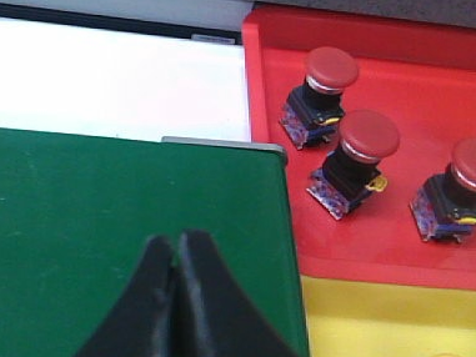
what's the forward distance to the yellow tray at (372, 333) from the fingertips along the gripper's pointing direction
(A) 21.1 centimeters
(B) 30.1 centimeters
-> (A) 21.1 centimeters
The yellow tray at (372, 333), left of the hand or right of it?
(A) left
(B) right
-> (B) right
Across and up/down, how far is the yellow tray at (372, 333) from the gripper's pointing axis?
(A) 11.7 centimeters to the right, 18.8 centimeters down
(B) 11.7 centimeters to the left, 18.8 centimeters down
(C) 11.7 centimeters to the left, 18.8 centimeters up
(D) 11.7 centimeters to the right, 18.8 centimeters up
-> (A) 11.7 centimeters to the right, 18.8 centimeters down
